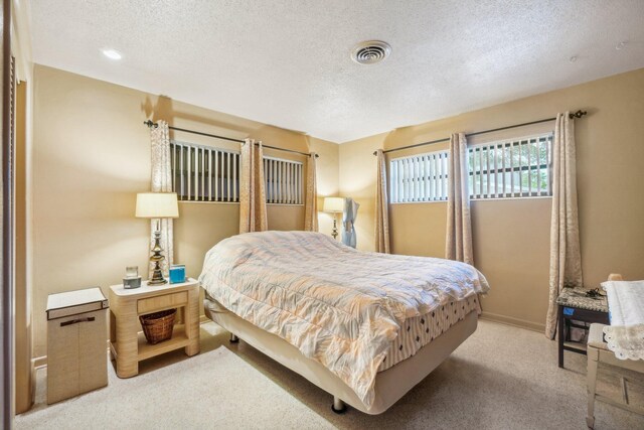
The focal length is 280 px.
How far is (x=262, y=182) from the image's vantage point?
3637mm

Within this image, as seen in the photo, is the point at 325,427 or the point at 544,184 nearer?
the point at 325,427

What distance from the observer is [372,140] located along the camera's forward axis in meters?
4.50

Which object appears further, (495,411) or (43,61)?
(43,61)

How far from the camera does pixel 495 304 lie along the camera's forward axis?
3316mm

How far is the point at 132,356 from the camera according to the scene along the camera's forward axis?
216cm

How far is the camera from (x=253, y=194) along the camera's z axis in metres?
3.52

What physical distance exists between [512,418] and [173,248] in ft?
10.4

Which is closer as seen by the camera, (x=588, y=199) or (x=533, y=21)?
(x=533, y=21)

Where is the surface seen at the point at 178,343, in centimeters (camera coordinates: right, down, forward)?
(-125, 112, 243)

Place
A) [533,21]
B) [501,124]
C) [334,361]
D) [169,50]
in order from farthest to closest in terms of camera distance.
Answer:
[501,124], [169,50], [533,21], [334,361]

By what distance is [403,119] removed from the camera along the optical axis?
3740mm

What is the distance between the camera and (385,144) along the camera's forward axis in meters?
4.33

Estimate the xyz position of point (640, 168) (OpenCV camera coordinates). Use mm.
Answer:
(2847, -414, 2496)

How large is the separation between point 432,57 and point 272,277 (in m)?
2.17

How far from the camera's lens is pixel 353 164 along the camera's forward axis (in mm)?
4766

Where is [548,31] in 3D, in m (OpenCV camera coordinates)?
(1.57, -1.27, 1.93)

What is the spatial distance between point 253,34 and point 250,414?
100 inches

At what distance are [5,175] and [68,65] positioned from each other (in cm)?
230

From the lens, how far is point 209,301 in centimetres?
287

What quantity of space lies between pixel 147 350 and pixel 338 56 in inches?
113

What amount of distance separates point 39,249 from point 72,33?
5.63 feet

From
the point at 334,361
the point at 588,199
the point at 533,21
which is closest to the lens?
the point at 334,361
